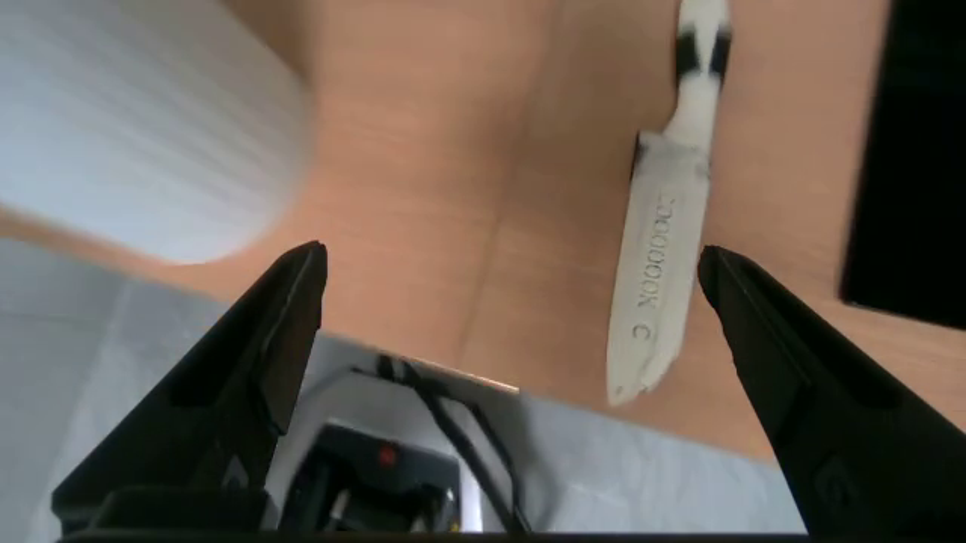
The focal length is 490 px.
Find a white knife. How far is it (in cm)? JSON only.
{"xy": [672, 168], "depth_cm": 30.0}
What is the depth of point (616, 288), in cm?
29.7
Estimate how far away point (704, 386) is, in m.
0.28
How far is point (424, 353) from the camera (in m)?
0.32
